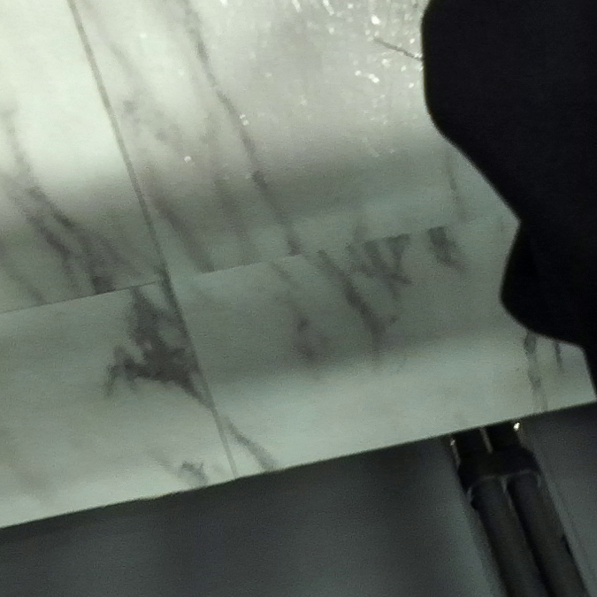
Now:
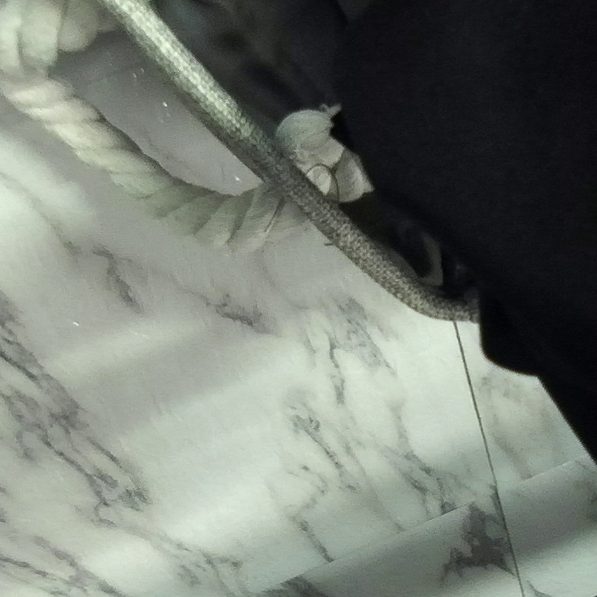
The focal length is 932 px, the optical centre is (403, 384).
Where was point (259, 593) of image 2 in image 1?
out of view
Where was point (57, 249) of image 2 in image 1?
out of view
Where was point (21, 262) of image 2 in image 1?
out of view
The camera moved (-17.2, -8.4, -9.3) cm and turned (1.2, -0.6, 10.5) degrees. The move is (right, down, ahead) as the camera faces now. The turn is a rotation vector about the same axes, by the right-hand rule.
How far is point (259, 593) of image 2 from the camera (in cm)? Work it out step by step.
In image 1: out of view, so can't triangulate
Depth by eye ≈ 53.6 cm
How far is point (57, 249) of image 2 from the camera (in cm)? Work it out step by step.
In image 1: out of view, so can't triangulate
Depth by eye ≈ 36.1 cm
